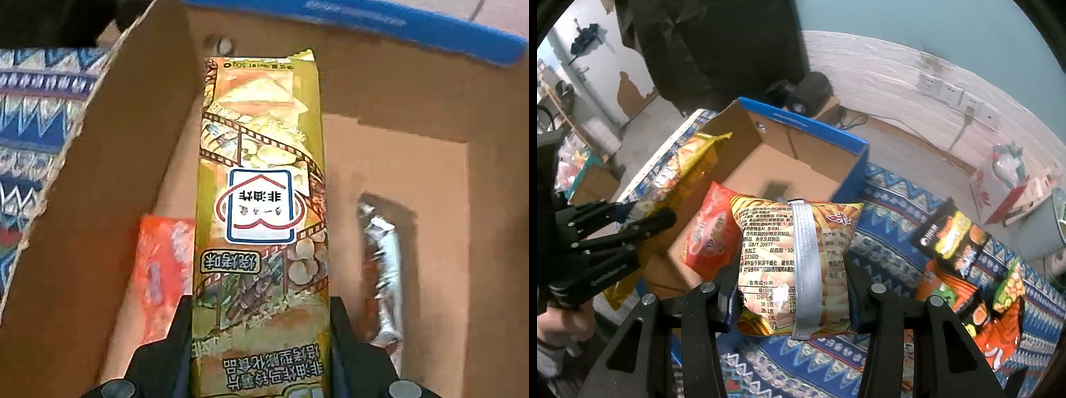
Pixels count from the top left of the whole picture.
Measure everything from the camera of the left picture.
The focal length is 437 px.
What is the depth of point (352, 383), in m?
0.081
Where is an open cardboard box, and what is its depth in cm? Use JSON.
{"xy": [354, 15], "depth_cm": 23.7}
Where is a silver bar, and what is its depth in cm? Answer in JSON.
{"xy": [384, 278], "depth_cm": 23.8}
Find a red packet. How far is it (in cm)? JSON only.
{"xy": [161, 270], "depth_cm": 23.6}
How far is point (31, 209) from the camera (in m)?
0.298
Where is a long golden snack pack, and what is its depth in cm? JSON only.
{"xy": [261, 285], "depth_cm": 10.1}
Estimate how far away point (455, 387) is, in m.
0.227
